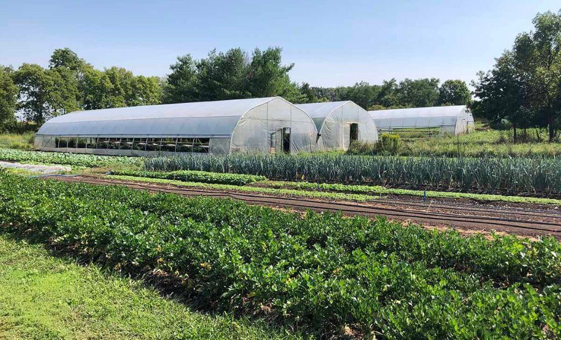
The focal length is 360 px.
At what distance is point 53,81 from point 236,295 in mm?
51776

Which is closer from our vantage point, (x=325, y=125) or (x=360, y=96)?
(x=325, y=125)

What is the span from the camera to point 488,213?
759 centimetres

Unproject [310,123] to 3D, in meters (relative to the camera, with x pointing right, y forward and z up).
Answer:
(1.96, 23.30, 3.07)

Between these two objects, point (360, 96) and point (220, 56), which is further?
point (360, 96)

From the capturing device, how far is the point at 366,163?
12.0 m

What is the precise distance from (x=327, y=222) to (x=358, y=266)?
1.68m

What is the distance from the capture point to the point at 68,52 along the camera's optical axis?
5488 centimetres

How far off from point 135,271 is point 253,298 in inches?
76.3

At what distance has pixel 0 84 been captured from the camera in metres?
40.7

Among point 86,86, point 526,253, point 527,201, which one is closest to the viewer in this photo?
point 526,253

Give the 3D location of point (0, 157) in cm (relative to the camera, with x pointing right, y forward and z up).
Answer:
(-1685, 2136, 77)

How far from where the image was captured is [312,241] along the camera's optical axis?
17.3ft

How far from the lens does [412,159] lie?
11547mm

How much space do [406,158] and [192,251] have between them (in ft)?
31.9

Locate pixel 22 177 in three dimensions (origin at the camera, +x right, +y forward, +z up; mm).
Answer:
(-6992, 9633, -201)

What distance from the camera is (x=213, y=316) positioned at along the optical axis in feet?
11.6

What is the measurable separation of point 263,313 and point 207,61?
4088 centimetres

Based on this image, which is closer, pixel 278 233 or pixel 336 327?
pixel 336 327

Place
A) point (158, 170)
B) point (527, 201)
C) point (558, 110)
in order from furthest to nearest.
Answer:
1. point (558, 110)
2. point (158, 170)
3. point (527, 201)

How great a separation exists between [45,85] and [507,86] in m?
49.4

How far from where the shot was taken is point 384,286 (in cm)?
330

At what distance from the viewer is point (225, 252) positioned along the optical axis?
13.3ft
